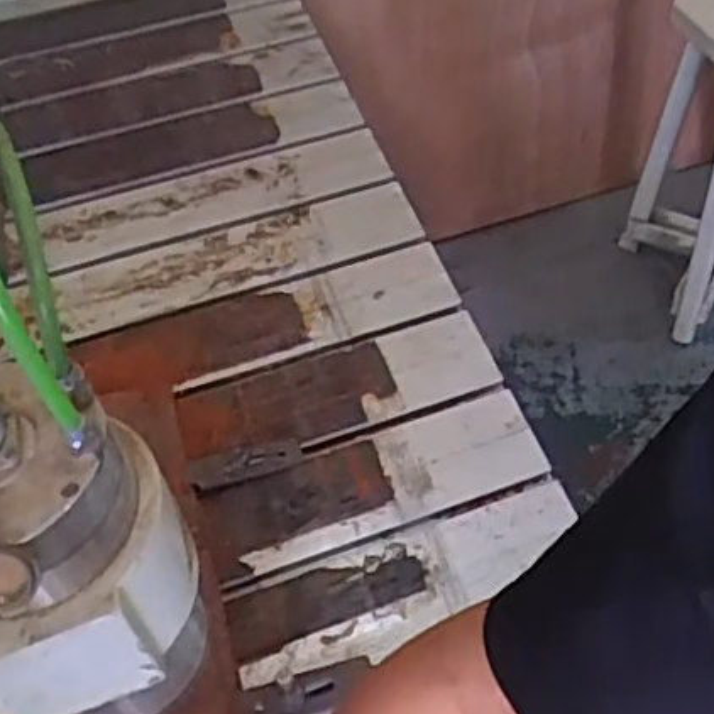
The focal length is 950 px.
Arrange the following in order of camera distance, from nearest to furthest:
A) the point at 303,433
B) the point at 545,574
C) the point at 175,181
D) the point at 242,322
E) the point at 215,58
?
1. the point at 545,574
2. the point at 303,433
3. the point at 242,322
4. the point at 175,181
5. the point at 215,58

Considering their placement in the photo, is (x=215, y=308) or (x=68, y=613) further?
(x=215, y=308)

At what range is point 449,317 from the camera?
35.41 inches

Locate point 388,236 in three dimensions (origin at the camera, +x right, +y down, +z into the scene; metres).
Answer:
(0.032, -0.125, 0.980)

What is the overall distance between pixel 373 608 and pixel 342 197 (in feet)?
1.505

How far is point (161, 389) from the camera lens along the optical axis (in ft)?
2.863

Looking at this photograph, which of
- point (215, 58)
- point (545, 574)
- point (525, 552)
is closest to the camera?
point (545, 574)

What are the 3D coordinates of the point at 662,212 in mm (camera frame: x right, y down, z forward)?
(610, -289, 1859)

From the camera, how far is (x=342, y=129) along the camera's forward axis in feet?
3.558

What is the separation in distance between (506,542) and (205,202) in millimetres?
496

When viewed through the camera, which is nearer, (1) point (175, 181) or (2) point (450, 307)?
(2) point (450, 307)

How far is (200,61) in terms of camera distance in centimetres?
120.0

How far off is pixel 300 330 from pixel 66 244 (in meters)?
0.284

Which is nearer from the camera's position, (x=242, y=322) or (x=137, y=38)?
(x=242, y=322)

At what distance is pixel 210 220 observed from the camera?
3.304ft

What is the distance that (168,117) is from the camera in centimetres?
114.2

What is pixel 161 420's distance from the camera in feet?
2.754

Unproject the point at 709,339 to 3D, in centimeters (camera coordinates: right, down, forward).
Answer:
(66.3, -3.3, 175.5)

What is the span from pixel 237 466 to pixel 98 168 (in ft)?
1.514

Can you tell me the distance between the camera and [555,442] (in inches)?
66.29

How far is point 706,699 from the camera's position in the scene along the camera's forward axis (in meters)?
0.298

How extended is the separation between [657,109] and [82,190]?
50.79 inches

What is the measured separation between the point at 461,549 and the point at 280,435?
7.31 inches
